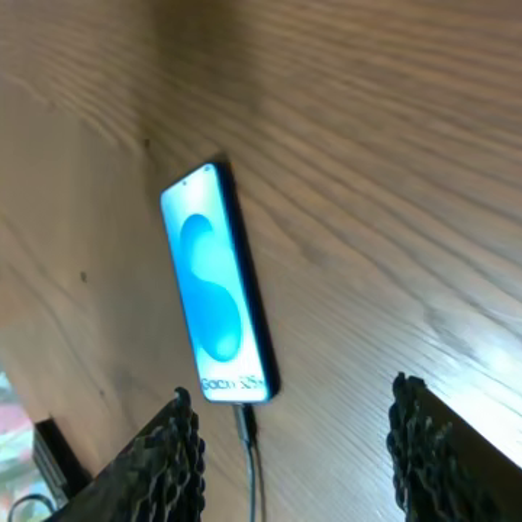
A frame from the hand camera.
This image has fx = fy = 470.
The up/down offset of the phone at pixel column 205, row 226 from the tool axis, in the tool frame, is 0.038 meters down.
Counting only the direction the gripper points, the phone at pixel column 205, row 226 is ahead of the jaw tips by 0.218 meters.
